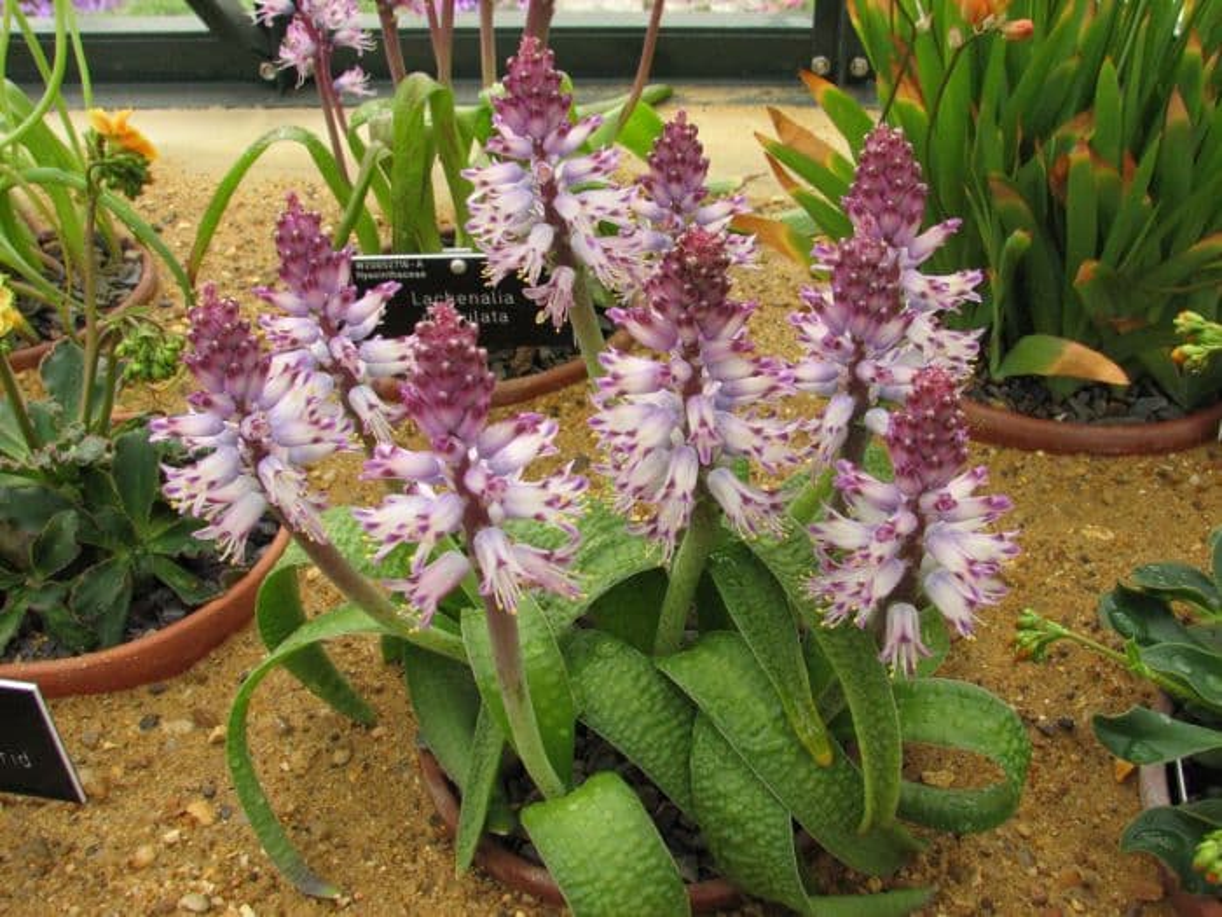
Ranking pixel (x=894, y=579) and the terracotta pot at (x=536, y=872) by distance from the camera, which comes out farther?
The terracotta pot at (x=536, y=872)
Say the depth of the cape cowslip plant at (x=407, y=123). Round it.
29 in
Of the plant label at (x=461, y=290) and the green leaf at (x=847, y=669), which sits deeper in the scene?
The plant label
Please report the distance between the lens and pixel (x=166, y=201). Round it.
38 in
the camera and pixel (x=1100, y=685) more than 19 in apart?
Yes
